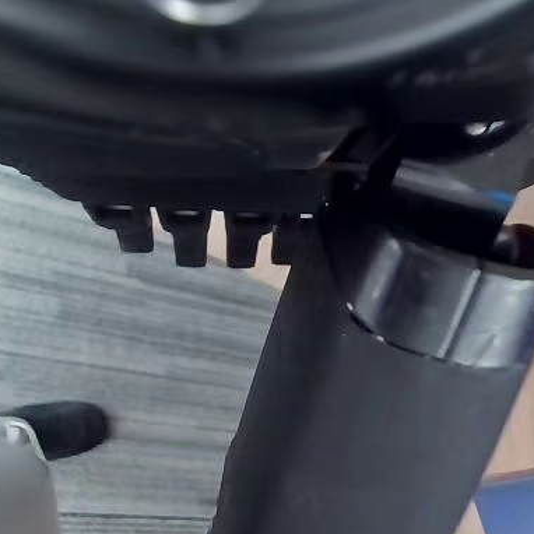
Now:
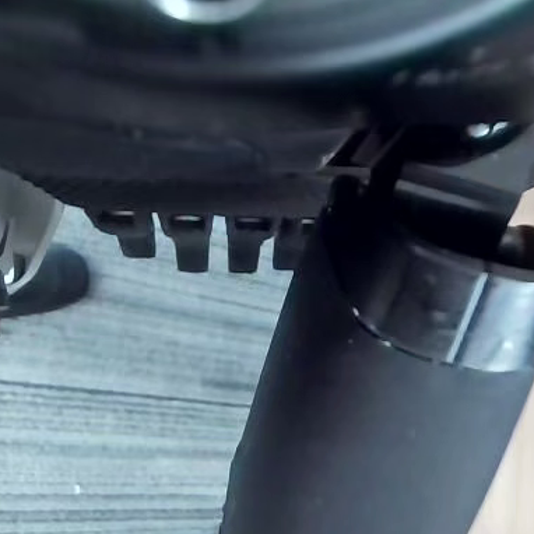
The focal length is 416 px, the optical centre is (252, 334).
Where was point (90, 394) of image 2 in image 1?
[106, 519]
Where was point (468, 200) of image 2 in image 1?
on the gripper
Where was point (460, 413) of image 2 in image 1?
moved
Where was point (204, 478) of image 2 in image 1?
out of view
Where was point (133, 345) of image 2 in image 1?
[142, 475]
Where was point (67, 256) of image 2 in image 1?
[91, 407]
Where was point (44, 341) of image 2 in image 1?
[71, 477]
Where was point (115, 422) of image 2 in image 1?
out of view
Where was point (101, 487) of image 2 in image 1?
out of view
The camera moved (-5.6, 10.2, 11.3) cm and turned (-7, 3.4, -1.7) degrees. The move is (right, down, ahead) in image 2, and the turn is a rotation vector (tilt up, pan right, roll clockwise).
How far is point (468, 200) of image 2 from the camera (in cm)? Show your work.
In image 1: it moves with the camera, so can't triangulate
Depth ≈ 4.8 cm
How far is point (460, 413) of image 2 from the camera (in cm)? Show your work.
In image 1: it moved, so can't triangulate
Depth ≈ 4.5 cm
